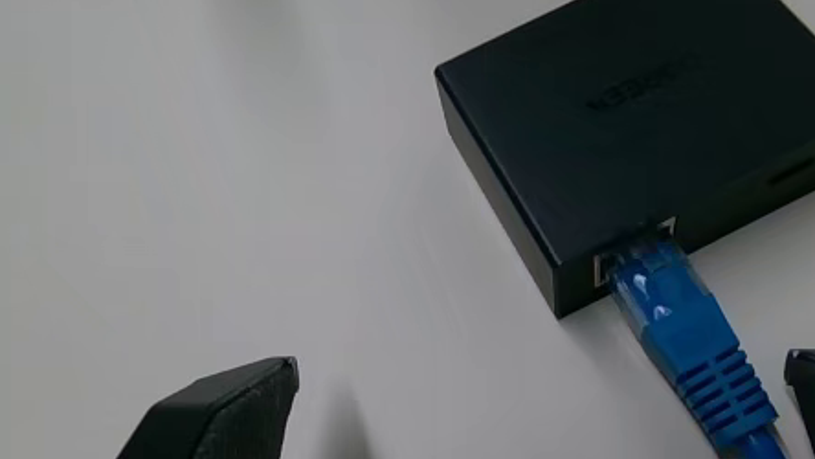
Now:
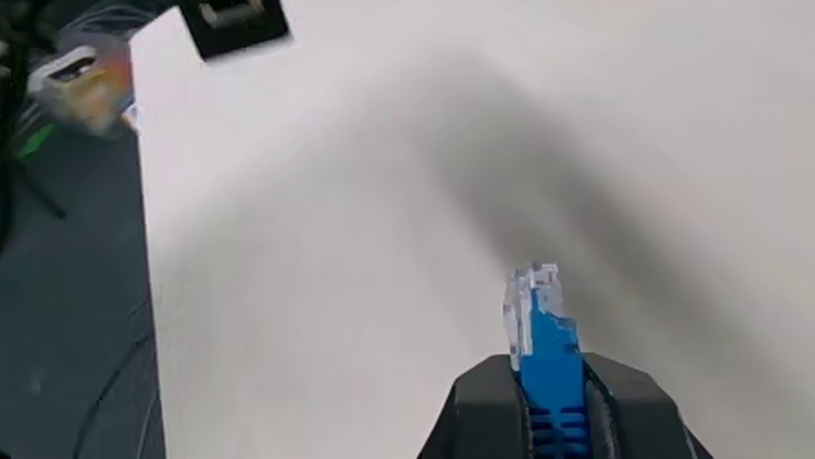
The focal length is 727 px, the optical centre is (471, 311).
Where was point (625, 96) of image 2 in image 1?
out of view
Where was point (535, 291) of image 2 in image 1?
moved
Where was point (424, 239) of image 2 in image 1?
out of view
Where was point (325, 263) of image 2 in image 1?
out of view
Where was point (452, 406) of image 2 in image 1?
on the gripper
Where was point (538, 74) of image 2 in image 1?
out of view
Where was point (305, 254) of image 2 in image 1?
out of view
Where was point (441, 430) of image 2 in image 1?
on the gripper
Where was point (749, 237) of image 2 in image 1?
out of view
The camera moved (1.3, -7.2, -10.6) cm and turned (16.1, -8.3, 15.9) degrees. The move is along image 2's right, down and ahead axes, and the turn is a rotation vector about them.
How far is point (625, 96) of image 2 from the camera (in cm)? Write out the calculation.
In image 1: out of view, so can't triangulate
Depth ~ 34.4 cm
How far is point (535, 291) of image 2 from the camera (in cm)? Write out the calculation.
In image 1: it moved, so can't triangulate
Depth ~ 9.6 cm
